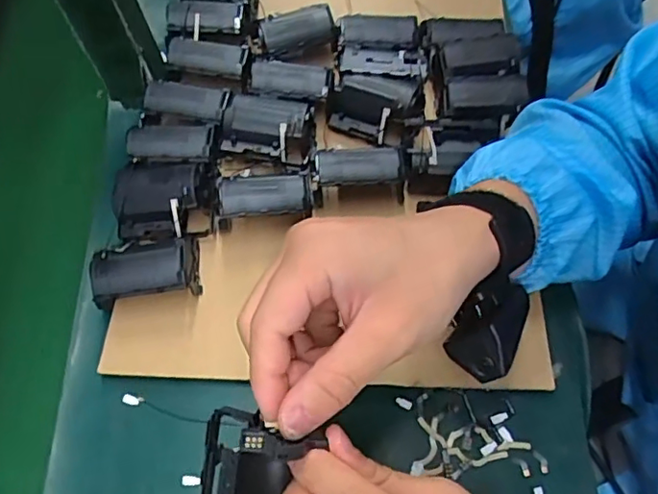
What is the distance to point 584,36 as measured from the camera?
31.12 inches

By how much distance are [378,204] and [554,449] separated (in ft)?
0.70

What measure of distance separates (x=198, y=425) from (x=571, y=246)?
0.854 feet

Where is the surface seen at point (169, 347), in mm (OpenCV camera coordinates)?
(-109, 69, 392)

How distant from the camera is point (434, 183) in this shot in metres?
0.43

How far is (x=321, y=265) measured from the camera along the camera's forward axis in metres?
0.25

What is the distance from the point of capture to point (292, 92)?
0.45 metres

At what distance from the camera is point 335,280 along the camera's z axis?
0.828 feet

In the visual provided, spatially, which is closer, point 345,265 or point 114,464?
point 345,265

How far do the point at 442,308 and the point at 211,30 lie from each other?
0.34m

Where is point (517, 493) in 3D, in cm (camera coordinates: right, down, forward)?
(11.6, 15.2, 35.3)

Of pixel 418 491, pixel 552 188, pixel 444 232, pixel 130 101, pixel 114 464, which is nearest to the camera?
pixel 418 491

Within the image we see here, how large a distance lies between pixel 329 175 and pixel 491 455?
0.705ft

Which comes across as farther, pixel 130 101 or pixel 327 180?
pixel 130 101

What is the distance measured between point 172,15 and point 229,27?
47 millimetres

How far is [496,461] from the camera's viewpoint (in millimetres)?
361

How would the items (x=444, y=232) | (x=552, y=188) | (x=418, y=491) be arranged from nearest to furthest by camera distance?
(x=418, y=491) < (x=444, y=232) < (x=552, y=188)

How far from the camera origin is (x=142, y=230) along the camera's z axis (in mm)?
421

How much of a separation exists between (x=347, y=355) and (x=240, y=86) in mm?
288

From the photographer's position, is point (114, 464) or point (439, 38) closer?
point (114, 464)

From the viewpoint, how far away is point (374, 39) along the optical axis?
471mm

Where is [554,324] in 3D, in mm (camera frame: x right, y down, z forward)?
(157, 54, 399)

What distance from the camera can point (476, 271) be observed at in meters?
0.28
